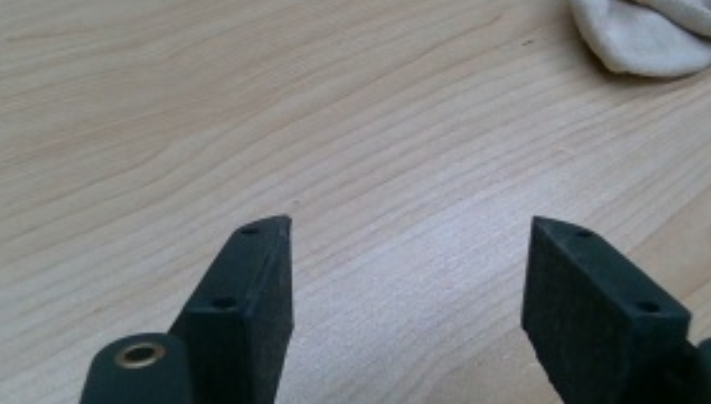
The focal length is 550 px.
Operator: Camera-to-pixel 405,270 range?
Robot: Roughly 0.169 m.
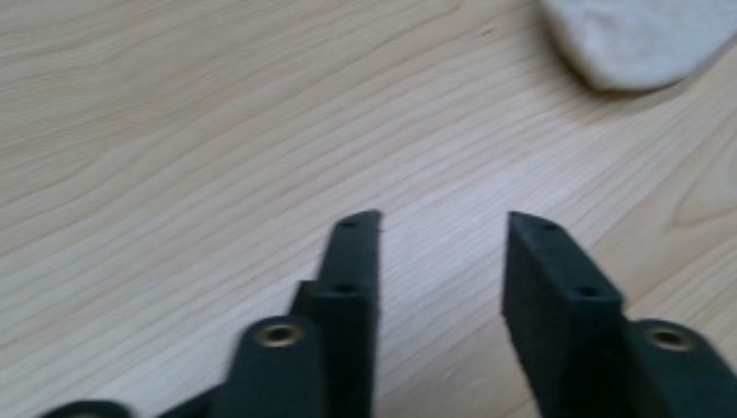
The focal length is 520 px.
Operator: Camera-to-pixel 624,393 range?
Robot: Roughly 0.066 m.
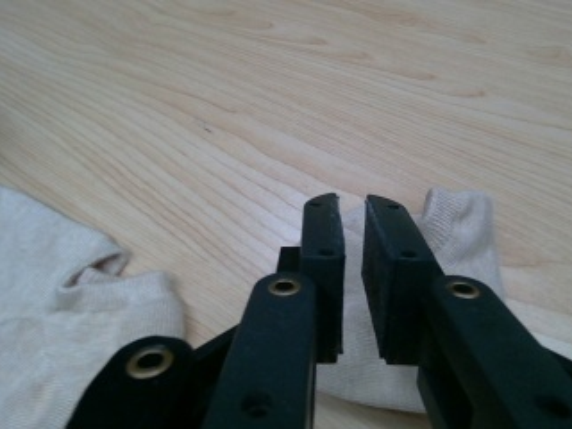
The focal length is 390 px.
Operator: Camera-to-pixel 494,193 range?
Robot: Roughly 0.182 m.
